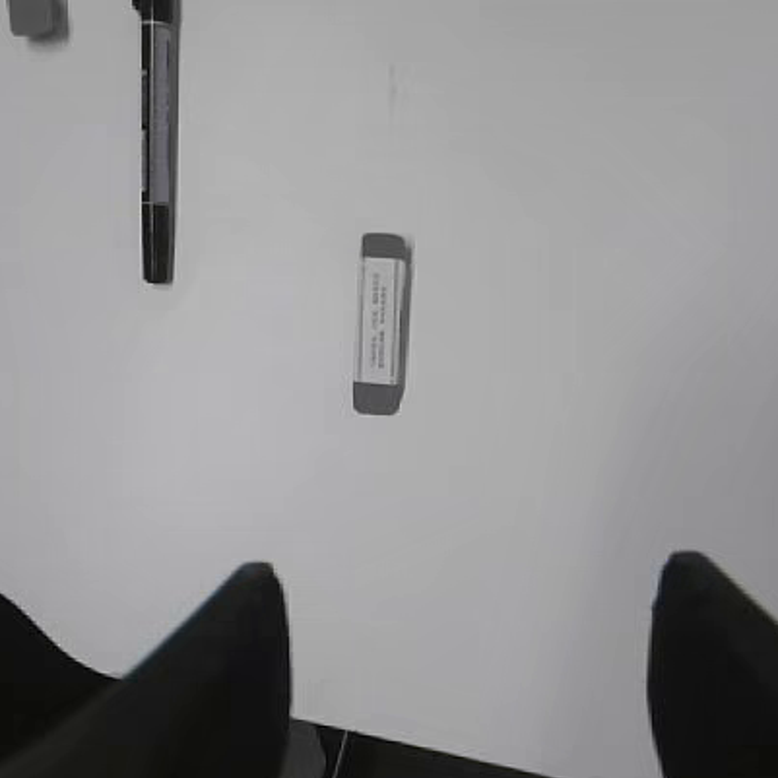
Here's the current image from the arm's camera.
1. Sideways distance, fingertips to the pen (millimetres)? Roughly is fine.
106 millimeters to the left
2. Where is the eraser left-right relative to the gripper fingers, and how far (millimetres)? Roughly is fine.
30 millimeters to the left
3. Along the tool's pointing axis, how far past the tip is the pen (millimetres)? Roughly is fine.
255 millimeters
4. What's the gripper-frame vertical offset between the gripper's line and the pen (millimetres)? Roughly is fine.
28 millimeters up
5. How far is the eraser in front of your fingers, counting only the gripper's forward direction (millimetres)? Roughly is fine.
227 millimeters
